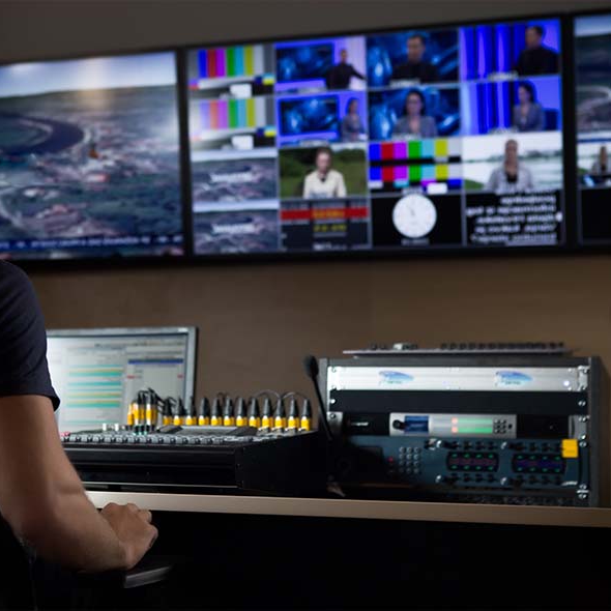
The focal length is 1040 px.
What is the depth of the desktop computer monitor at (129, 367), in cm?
264.6
